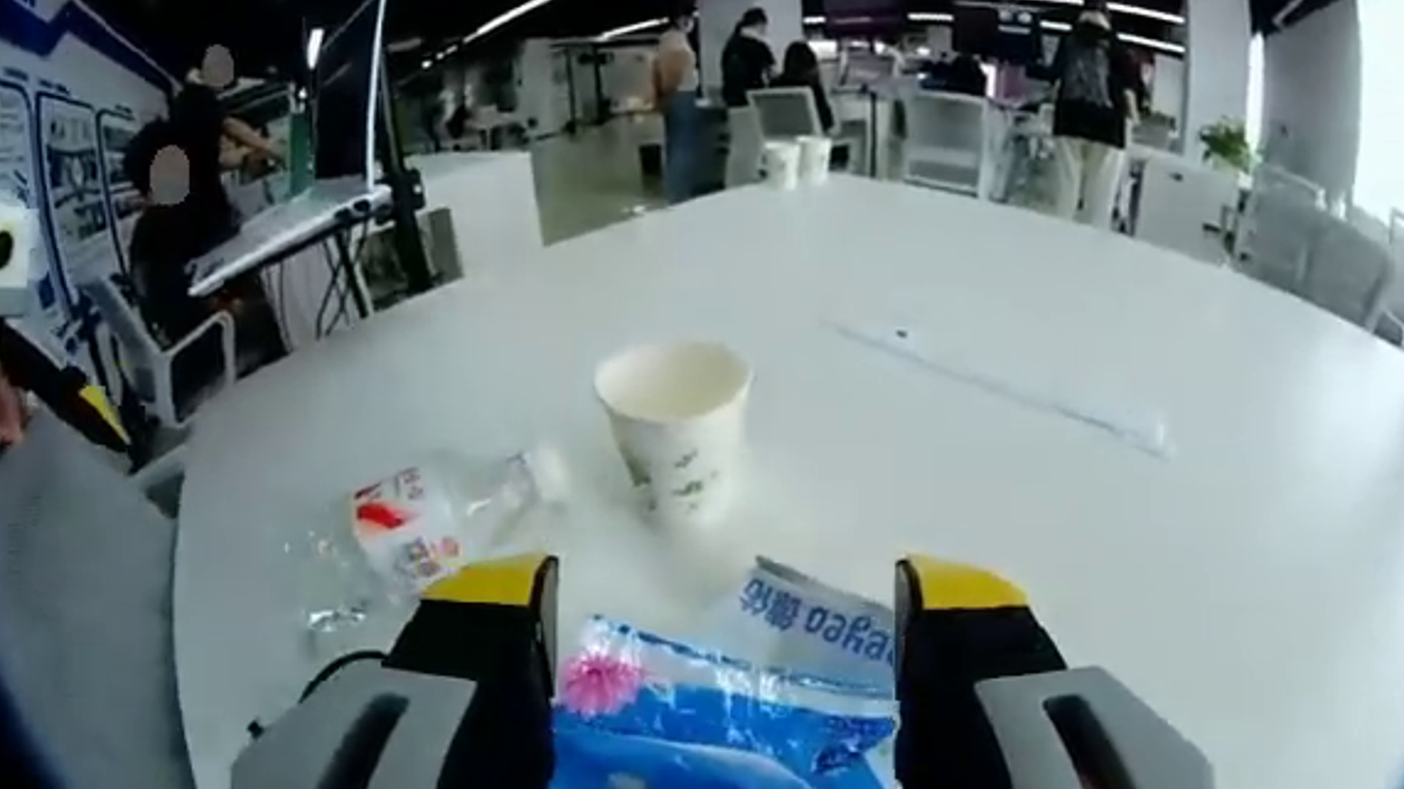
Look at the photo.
Q: I'm curious how wide the cup is.
A: 2.3 inches
Q: I need to know which is nearer the camera, the cup or the white power strip.
A: the cup
Q: Could you estimate how far the bottle is from the camera?
A: 7.8 inches
